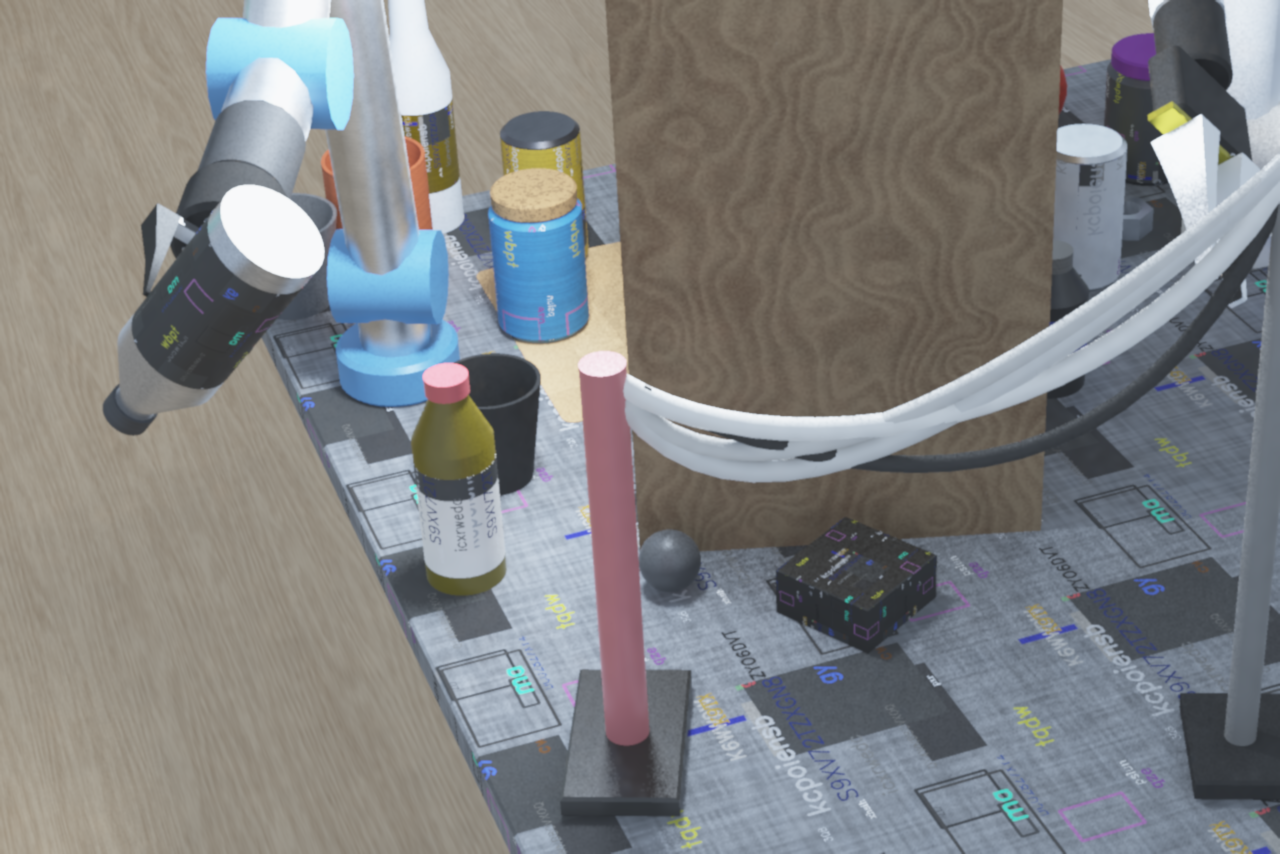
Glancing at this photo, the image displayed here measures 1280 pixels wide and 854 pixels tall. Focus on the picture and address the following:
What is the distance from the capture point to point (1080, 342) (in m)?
1.411

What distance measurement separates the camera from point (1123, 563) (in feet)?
5.715

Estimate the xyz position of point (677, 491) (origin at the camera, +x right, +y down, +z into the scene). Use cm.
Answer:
(2.6, 4.4, 175.1)

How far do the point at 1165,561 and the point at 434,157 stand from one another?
0.748m

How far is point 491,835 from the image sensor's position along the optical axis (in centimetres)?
248.6

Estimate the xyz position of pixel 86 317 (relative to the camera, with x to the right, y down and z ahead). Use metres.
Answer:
(-0.739, -0.146, 3.392)

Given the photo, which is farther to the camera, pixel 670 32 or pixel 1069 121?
pixel 1069 121

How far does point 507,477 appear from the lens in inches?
72.49

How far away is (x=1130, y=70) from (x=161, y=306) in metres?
1.020

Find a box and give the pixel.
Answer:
[856, 584]

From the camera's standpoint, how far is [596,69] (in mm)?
3971

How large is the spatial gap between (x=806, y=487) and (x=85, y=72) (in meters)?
2.588

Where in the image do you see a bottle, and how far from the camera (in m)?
(457,487), 1.701 m

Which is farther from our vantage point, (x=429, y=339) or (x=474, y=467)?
(x=429, y=339)

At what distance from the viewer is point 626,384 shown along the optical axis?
144.9 centimetres

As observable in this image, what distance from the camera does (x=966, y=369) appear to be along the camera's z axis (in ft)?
5.597

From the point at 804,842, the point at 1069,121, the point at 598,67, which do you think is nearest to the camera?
the point at 804,842

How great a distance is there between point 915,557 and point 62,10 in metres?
2.936

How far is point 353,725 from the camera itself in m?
2.639
